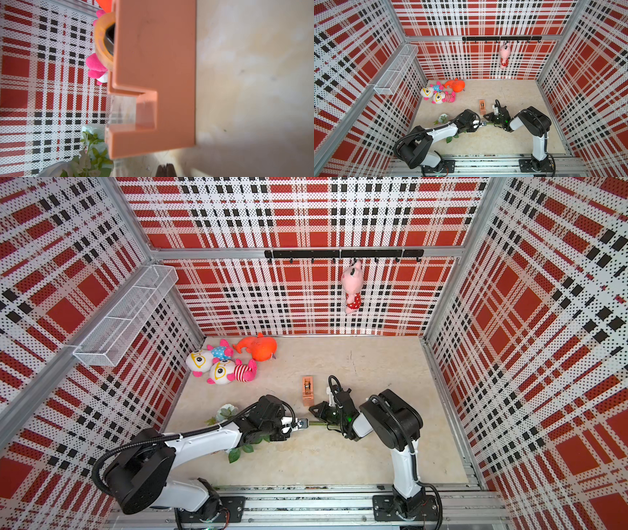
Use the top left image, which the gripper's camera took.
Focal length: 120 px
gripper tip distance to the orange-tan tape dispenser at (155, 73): 7 cm
